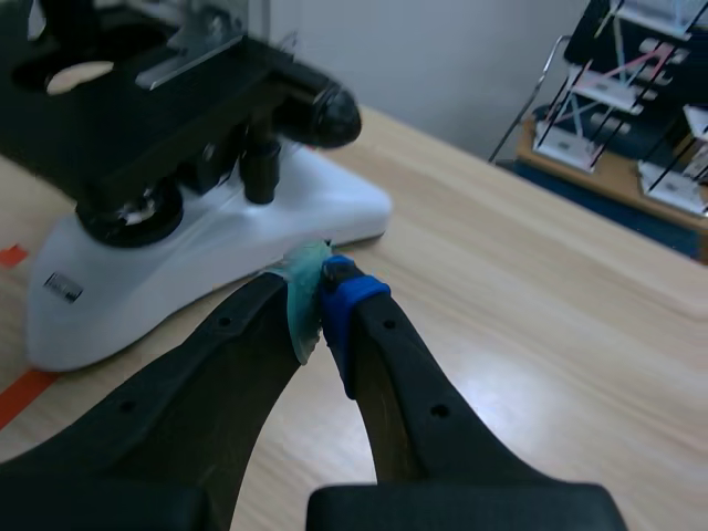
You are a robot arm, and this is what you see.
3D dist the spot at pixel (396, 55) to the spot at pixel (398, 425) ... 144.9 centimetres
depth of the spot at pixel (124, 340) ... 28.8 centimetres
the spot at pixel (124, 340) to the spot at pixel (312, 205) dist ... 17.2 centimetres
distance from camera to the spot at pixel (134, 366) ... 30.5 centimetres
